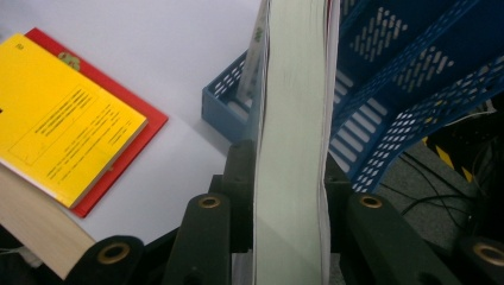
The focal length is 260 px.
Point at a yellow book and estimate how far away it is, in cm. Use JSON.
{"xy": [64, 119], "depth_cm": 34.0}
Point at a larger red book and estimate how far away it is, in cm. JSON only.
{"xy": [153, 124], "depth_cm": 37.8}
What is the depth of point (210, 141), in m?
0.397
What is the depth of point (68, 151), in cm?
33.1
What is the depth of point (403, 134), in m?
0.371
